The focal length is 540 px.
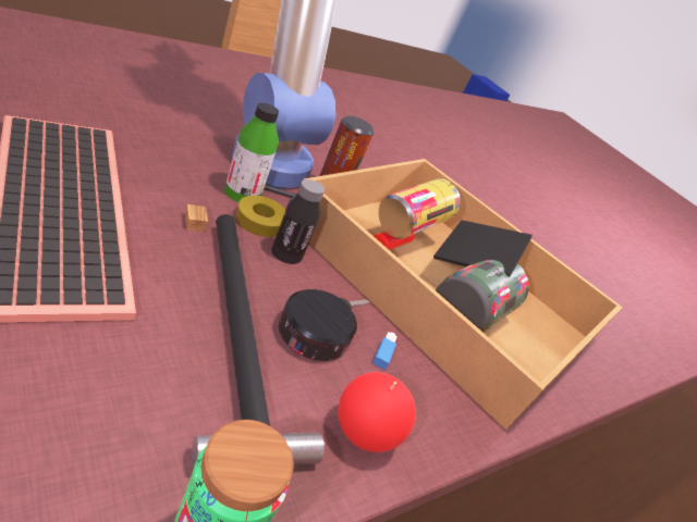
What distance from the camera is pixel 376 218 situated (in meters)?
0.872

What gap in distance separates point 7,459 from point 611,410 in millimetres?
682

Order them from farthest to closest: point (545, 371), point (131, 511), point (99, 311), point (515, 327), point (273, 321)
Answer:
point (515, 327) → point (545, 371) → point (273, 321) → point (99, 311) → point (131, 511)

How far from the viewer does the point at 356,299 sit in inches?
27.36

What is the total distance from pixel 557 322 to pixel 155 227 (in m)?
0.601

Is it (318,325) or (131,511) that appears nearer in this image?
(131,511)

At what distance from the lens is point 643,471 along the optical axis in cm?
200.5

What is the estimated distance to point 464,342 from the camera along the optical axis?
24.45 inches

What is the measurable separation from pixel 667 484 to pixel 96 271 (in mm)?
2208

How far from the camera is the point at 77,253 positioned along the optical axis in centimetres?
55.6

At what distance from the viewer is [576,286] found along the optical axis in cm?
81.7

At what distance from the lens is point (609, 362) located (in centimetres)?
80.0

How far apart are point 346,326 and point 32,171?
1.352 feet

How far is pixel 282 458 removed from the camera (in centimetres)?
35.3

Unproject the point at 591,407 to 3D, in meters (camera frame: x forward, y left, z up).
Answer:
(0.702, -0.319, -0.192)

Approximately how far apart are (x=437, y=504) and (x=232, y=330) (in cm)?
126.2

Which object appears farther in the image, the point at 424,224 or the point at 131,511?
the point at 424,224

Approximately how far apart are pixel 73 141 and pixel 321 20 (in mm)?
372

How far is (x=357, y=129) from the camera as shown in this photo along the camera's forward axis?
78.2 cm

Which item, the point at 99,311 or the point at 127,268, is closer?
the point at 99,311

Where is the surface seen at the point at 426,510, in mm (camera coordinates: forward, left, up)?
(1539, -224, -718)

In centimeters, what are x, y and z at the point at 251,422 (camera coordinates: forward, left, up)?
(36.5, 6.6, -11.0)

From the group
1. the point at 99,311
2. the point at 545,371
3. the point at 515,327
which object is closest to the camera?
the point at 99,311
